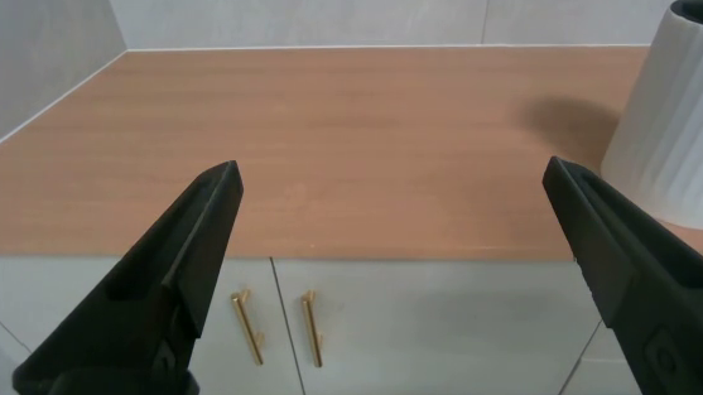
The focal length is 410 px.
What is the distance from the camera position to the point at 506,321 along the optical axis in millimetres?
514

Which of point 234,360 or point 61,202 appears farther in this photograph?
point 234,360

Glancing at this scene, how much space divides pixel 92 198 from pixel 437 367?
526mm

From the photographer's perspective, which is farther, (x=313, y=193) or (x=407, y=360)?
(x=407, y=360)

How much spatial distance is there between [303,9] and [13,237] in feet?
2.102

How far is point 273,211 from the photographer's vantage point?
481mm

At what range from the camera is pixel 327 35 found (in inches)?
34.69

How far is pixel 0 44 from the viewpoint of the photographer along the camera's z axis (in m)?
0.642

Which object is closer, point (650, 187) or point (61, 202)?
point (650, 187)

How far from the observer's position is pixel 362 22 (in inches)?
33.74

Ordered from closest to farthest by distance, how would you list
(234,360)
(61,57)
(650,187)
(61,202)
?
(650,187), (61,202), (234,360), (61,57)

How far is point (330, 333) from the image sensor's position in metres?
0.552

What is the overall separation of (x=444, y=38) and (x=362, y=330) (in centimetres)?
63.8

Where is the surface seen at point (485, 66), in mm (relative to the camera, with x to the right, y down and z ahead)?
(259, -255, 783)

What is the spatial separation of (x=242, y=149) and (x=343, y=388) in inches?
16.44

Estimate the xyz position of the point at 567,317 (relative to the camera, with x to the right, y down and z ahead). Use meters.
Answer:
(0.270, 0.150, 0.505)

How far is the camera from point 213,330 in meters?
0.550

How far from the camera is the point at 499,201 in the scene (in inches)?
18.71

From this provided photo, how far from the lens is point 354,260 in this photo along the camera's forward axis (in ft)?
1.414

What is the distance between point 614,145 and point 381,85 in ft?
1.277

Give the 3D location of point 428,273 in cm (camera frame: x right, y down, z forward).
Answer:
(8.3, 8.2, 44.5)

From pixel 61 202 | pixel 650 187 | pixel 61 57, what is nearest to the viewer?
pixel 650 187

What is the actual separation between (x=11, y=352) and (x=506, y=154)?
782 mm
